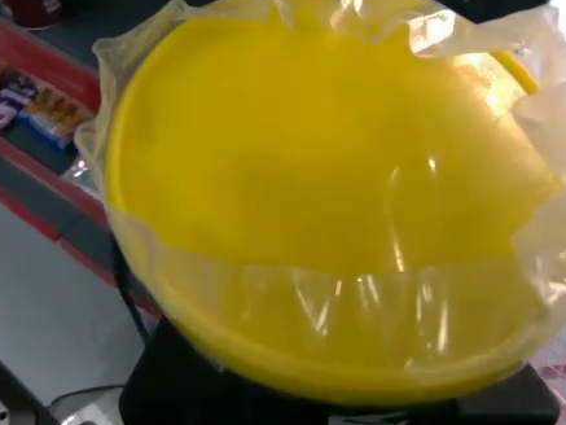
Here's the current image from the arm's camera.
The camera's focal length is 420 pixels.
Quick one: pixel 61,160 or pixel 83,377, which is farther out from the camera?
pixel 83,377
What's the camera's distance to pixel 22,329, in inches?
48.5
What's the 3D distance pixel 83,377 to pixel 42,128, in inches?
27.1
Tell me whether pixel 29,233 is closer to the camera than pixel 42,128. Answer yes or no.
no
